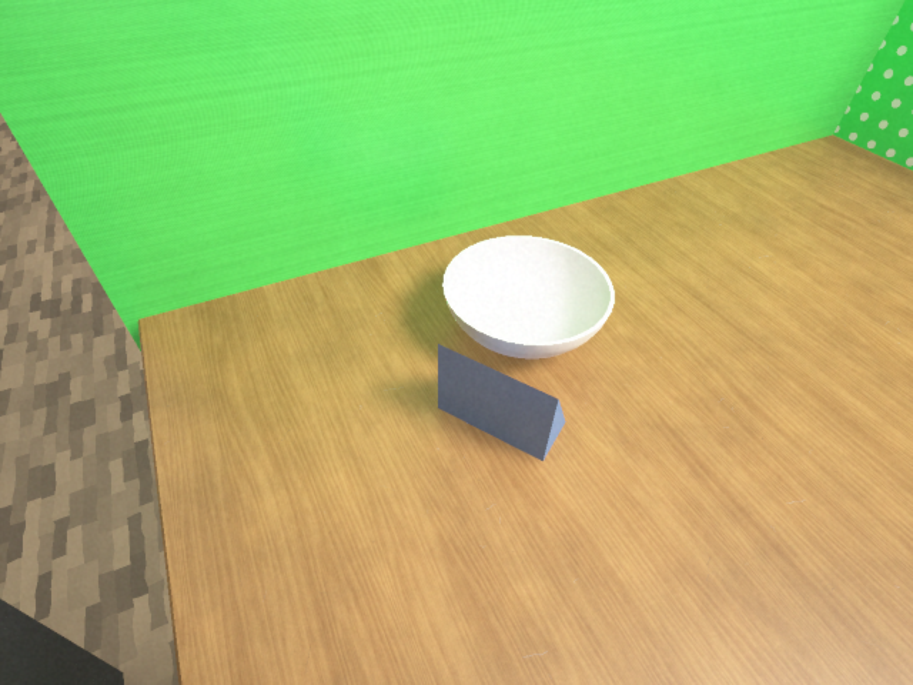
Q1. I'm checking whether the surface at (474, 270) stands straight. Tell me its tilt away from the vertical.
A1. about 29 deg

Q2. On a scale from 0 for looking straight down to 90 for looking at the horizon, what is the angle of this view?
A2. about 45 deg

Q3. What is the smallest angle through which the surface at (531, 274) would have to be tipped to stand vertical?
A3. about 43 deg

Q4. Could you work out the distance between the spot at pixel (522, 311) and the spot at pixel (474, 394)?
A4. about 13.2 centimeters

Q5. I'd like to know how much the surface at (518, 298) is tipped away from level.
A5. about 6 deg

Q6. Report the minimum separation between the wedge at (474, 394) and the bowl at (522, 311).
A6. about 2.4 centimeters

